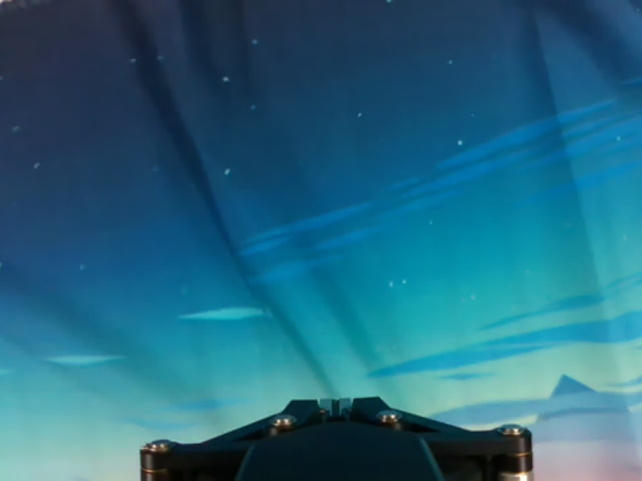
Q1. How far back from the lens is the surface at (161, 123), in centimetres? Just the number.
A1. 38.1

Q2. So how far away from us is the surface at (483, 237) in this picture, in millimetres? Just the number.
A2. 363

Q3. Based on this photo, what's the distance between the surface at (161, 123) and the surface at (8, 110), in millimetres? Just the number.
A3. 98

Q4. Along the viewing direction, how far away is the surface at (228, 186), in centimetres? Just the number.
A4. 37.8

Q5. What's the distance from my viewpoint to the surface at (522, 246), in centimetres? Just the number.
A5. 36.1

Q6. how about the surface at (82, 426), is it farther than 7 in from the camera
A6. Yep

